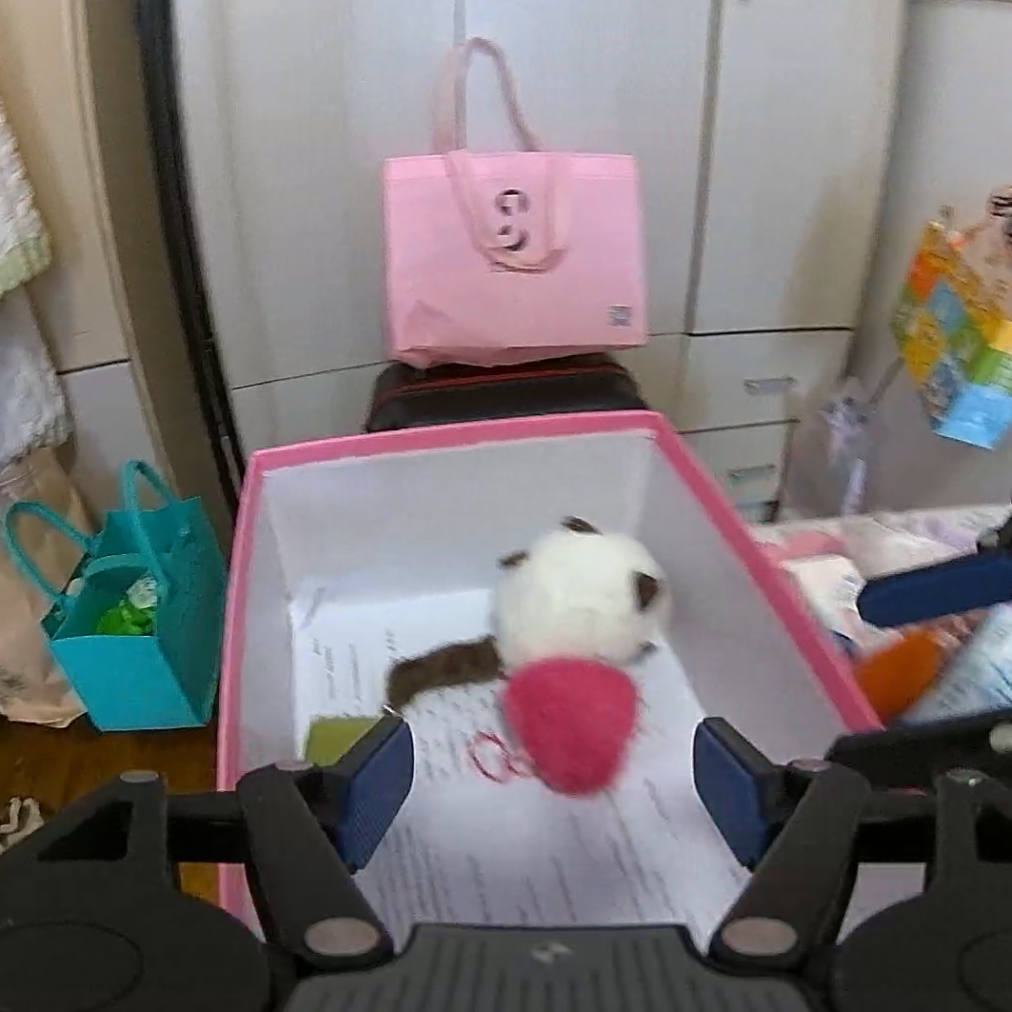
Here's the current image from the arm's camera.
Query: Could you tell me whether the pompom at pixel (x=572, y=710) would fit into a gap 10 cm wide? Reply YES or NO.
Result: YES
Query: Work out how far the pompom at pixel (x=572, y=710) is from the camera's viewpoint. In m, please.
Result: 0.291
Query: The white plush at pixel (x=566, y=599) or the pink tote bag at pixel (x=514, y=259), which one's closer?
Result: white plush
